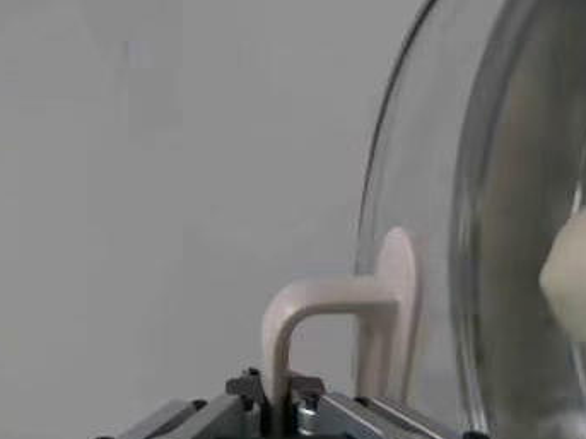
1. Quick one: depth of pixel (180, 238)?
The depth of pixel (180, 238) is 0.512m.
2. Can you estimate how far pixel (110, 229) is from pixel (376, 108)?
In the real scene, pixel (376, 108) and pixel (110, 229) are separated by 0.265m, point to point.
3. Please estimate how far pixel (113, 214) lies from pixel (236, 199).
Straight-line distance, pixel (113, 214) to pixel (236, 199): 0.115m.
